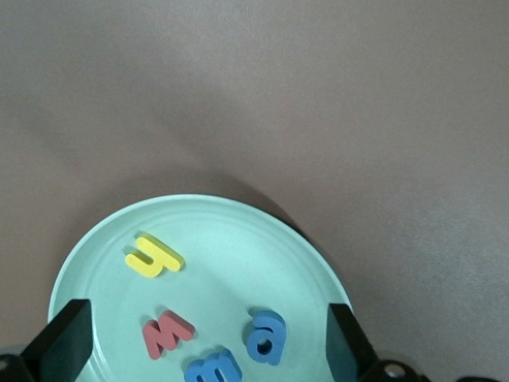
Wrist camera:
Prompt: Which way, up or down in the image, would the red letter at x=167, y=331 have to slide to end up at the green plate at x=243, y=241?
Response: up

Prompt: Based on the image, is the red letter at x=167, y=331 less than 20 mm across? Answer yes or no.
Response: no

